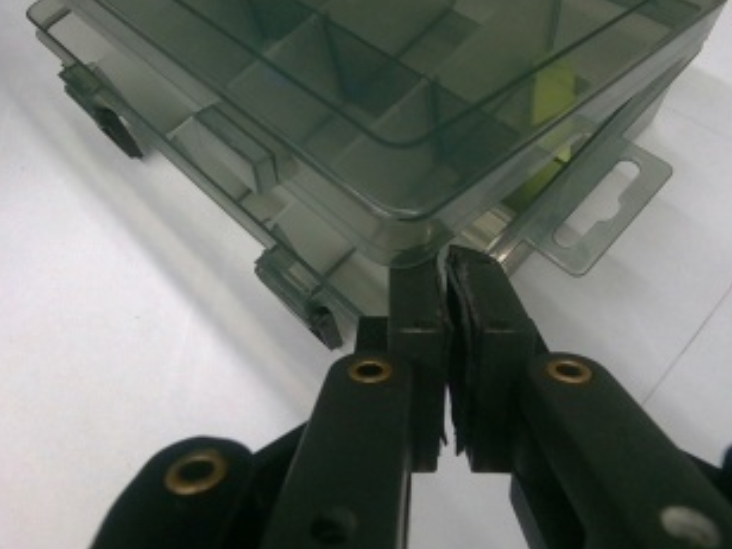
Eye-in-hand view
- what's the real distance the spot at (x=707, y=155) to the spot at (x=196, y=286)
(Unit: cm) Round it.
- 18 cm.
- What is the depth value of the spot at (x=519, y=431) in cm? Round it.
- 7 cm.
- Less than 10 cm from the camera: is that where the spot at (x=707, y=155) is?
- No.
